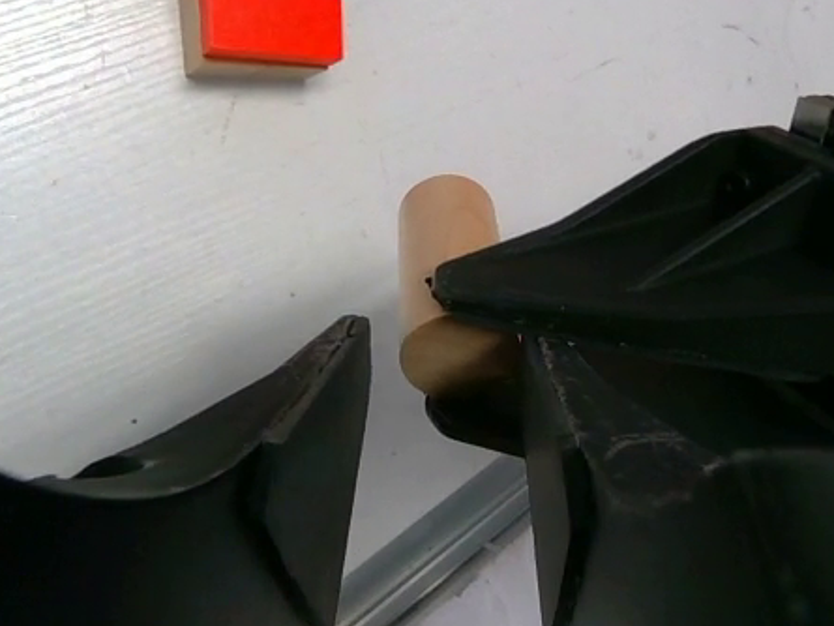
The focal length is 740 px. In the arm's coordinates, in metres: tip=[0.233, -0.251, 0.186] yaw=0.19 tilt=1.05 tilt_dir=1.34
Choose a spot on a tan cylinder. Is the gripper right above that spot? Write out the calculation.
Tan cylinder: pixel (452, 357)
Where the gripper would land: (443, 335)
Offset right in the image: about -0.003 m
Offset up in the image: about -0.004 m
Image right, in the arm's axes = (cos(yaw), sin(yaw)) = (cos(0.19), sin(0.19)) = (0.982, 0.189)
Image up, in the arm's axes = (-sin(yaw), cos(yaw)) = (-0.189, 0.982)
Move = offset right * image right + offset up * image up = -0.003 * (0.982, 0.189) + (-0.004) * (-0.189, 0.982) = (-0.002, -0.004) m
New position = tip + move = (0.233, -0.251) + (-0.002, -0.004) = (0.231, -0.255) m
Distance to move = sqrt((-0.002)^2 + (-0.004)^2) = 0.004 m
Lined up (within 0.02 m)? 0.004 < 0.02, so yes
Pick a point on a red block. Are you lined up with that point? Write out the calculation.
Red block: pixel (252, 21)
Where the gripper would land: (443, 335)
Offset right in the image: about 0.004 m
Offset up in the image: about 0.102 m
Image right, in the arm's axes = (cos(yaw), sin(yaw)) = (cos(0.19), sin(0.19)) = (0.982, 0.189)
Image up, in the arm's axes = (-sin(yaw), cos(yaw)) = (-0.189, 0.982)
Move = offset right * image right + offset up * image up = 0.004 * (0.982, 0.189) + 0.102 * (-0.189, 0.982) = (-0.015, 0.101) m
New position = tip + move = (0.233, -0.251) + (-0.015, 0.101) = (0.218, -0.150) m
Distance to move = sqrt((-0.015)^2 + 0.101^2) = 0.102 m
Lined up (within 0.02 m)? 0.102 >= 0.02, so no
